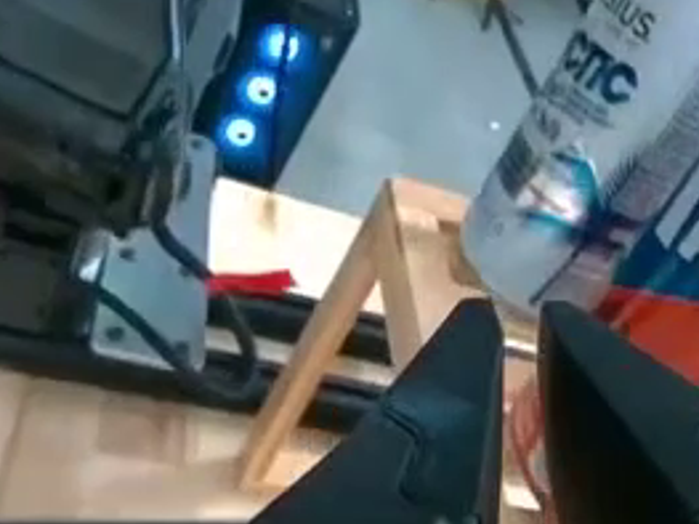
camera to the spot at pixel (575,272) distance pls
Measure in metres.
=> 0.260
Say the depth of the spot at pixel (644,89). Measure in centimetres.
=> 22.6
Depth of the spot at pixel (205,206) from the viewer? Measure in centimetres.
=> 50.3
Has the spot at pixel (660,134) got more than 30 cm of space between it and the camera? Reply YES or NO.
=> NO.
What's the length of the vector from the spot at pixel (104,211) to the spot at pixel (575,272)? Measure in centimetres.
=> 18.9
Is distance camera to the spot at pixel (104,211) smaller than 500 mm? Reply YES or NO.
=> YES.
